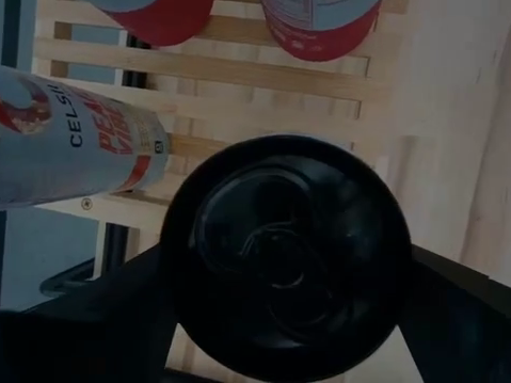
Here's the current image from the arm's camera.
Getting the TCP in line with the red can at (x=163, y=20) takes seven centimetres to the left and eight centimetres up.
